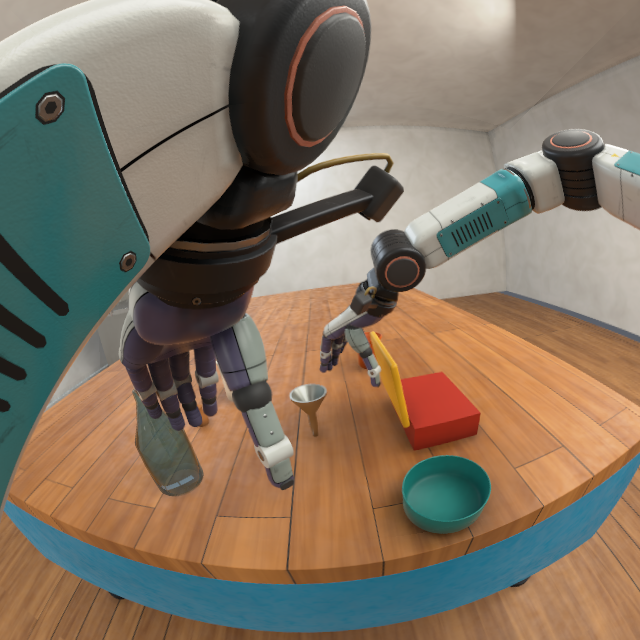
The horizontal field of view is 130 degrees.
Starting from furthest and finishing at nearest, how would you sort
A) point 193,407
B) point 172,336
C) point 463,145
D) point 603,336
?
point 463,145, point 603,336, point 193,407, point 172,336

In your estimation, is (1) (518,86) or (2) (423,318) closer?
(2) (423,318)

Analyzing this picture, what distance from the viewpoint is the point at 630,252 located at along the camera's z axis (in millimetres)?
1863

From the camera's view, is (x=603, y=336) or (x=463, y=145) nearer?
(x=603, y=336)

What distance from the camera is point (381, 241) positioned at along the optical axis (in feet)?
1.230

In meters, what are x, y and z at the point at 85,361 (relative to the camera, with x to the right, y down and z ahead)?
(-3.415, 0.604, 3.077)

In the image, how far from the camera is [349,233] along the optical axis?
474.3 cm

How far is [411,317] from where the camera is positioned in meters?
1.352

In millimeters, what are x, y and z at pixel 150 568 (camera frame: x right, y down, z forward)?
(-303, 445, 296)

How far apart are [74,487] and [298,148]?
76.5 cm

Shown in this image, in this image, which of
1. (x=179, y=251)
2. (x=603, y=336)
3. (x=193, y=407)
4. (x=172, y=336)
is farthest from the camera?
(x=603, y=336)

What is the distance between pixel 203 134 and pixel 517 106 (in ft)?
18.123

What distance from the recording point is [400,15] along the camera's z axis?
1.397 metres

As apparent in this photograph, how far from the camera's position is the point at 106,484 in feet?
1.362

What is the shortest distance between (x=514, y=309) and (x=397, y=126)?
3.824 m

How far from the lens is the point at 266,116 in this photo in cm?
5.0

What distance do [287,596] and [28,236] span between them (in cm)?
54.6

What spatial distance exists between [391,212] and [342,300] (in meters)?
3.377

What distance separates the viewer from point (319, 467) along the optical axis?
480mm

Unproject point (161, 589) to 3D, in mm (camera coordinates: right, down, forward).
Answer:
(-334, 568, 328)

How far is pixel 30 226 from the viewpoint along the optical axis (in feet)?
0.070

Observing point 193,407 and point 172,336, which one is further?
point 193,407

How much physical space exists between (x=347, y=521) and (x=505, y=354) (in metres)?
0.739
